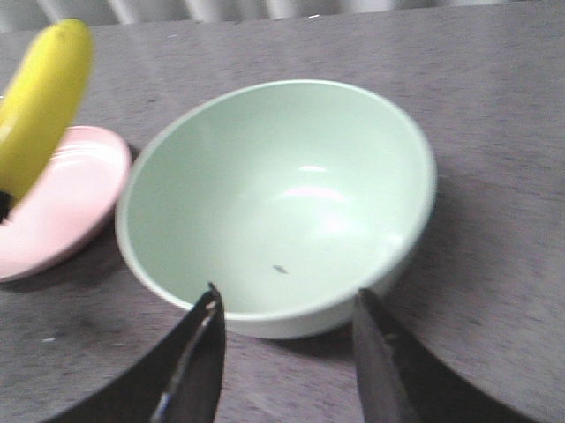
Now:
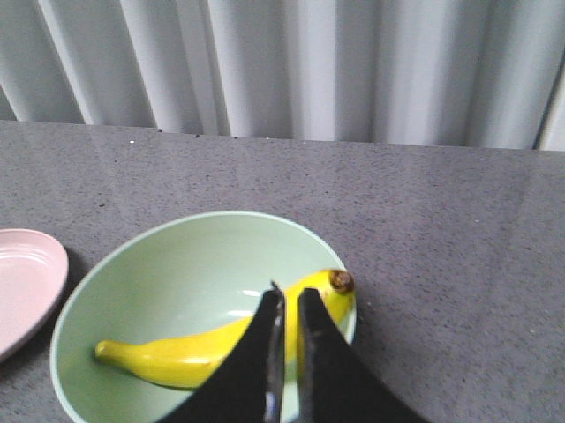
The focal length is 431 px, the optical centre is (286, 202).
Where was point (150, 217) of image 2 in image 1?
hidden
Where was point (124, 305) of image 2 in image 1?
[188, 185]
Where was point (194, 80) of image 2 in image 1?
out of view
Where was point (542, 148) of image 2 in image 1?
out of view
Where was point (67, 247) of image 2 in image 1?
[126, 141]
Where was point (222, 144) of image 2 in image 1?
[266, 28]
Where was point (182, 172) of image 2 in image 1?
[227, 61]
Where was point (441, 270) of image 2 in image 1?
[525, 135]
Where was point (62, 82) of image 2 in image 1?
out of view
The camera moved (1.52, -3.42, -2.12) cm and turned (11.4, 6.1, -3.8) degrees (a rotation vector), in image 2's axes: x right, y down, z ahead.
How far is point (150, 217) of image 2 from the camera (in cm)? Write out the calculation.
Match in image 1: hidden, so can't triangulate
Depth by eye ~ 52.3 cm
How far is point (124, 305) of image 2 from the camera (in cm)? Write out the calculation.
Match in image 1: (188, 185)
Lens distortion: small
Without the rotation = (188, 185) rotated by (-11.4, -6.1, 3.8) degrees = (135, 264)
Disparity in y = 264 - 305 = -41 px
Pixels from centre = 264 - 202 = 62 px
Depth = (focal length * move down - pixels from centre * move ahead) / disparity = (431 * (-3.42) - 62 * (-2.12)) / (-41) = (-1474.02 - (-131.44)) / (-41) = -1342.58 / (-41) = 32.7 cm
